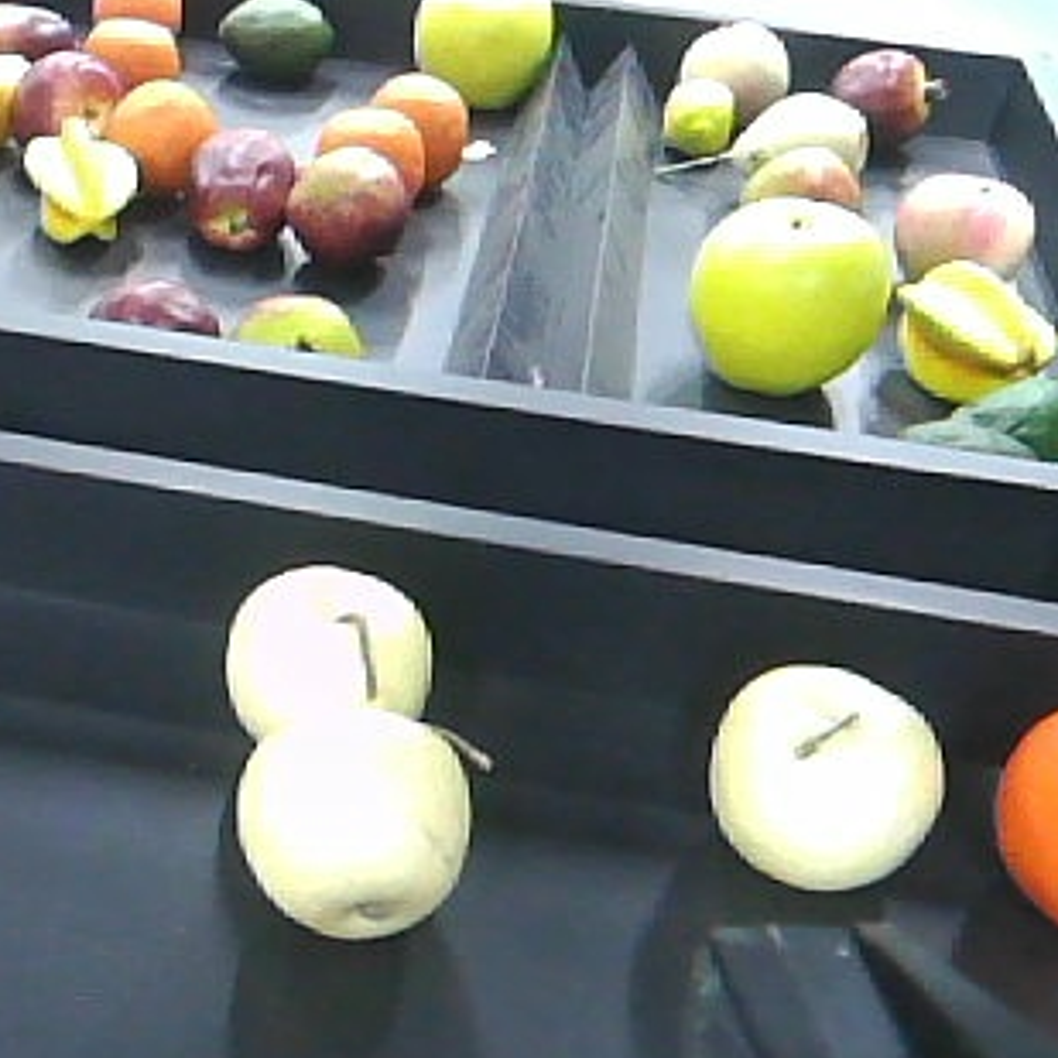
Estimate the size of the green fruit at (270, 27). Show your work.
Real size ≈ 7.8 cm
Edge pixels: (243, 0), (313, 70)
Apparent size = √((313 - 243)² + (70 - 0)²) = 99 px
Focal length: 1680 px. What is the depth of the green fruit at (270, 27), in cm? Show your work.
Distance from the camera = focal length · real size / apparent size = 1680 · 7.8 / 99 = 132.4 cm
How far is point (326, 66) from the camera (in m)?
1.411
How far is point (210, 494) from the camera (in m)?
0.729
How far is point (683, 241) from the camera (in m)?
1.156
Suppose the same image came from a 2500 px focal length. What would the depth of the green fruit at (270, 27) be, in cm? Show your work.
Distance from the camera = focal length · real size / apparent size = 2500 · 7.8 / 99 = 197.0 cm
